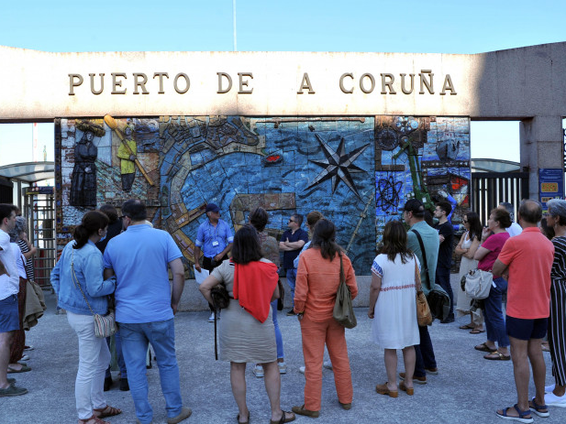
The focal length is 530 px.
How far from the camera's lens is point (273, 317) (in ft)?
17.2

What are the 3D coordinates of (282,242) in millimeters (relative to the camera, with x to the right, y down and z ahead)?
(-13, 491, 8668)

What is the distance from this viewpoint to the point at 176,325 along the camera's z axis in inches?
331

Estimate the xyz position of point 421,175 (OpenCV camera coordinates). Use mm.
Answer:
(2550, -675, 9750)

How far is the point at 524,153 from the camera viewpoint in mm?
10249

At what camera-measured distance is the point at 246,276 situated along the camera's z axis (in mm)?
4210

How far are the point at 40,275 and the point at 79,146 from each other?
4.27 m

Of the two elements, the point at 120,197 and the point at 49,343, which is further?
the point at 120,197

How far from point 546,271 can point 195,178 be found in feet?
21.3

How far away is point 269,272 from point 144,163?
5.92 m

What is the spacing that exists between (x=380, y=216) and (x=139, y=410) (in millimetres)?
6271

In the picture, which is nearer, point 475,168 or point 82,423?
point 82,423

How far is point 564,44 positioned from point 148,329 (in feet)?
31.0

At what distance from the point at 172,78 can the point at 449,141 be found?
5228 millimetres

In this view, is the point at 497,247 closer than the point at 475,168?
Yes

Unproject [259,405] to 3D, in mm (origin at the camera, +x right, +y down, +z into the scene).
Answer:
(-213, 1739, 4801)

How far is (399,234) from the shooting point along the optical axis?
191 inches

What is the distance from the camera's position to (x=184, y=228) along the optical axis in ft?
31.2

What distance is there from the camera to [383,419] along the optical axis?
4411mm

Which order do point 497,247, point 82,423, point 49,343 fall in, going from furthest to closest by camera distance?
point 49,343, point 497,247, point 82,423

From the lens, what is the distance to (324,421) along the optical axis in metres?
4.41

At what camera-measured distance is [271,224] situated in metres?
9.58

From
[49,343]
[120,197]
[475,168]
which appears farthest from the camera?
[475,168]
